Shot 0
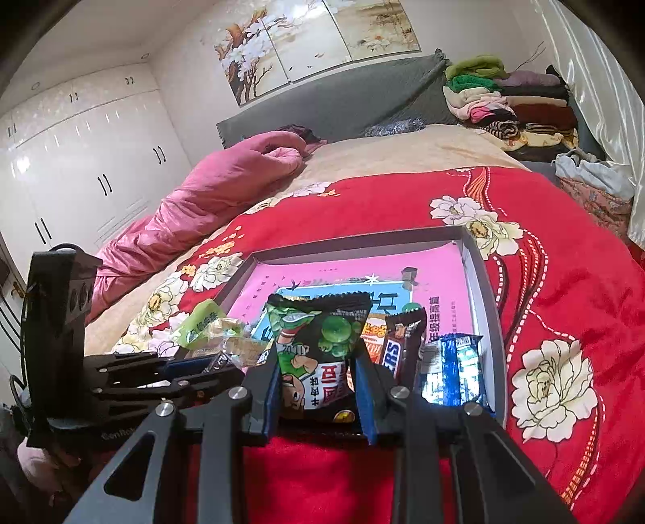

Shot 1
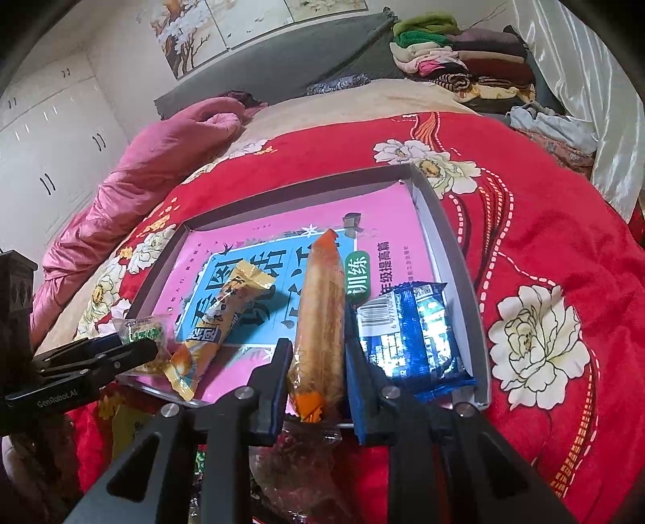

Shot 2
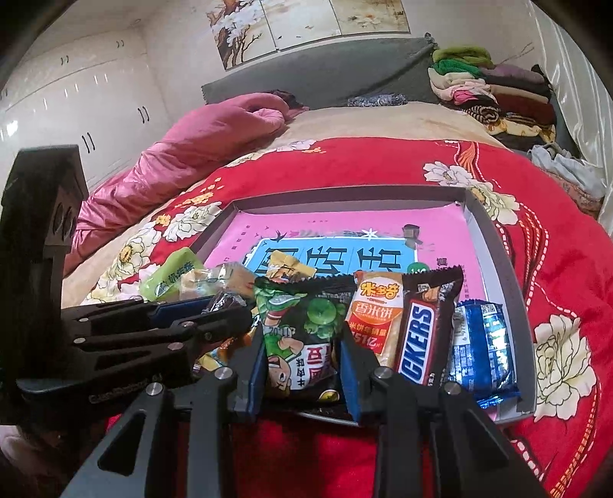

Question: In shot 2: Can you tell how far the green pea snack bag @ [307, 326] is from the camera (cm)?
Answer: 10.0

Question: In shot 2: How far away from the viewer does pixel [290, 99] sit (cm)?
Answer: 148.6

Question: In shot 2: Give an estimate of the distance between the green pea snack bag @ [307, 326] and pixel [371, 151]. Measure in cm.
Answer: 43.1

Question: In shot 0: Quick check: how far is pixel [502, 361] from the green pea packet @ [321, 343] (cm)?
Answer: 11.8

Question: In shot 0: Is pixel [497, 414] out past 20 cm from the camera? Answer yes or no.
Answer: no

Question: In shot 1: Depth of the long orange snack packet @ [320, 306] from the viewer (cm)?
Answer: 10.3

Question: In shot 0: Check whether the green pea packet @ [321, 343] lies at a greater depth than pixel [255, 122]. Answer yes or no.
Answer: no

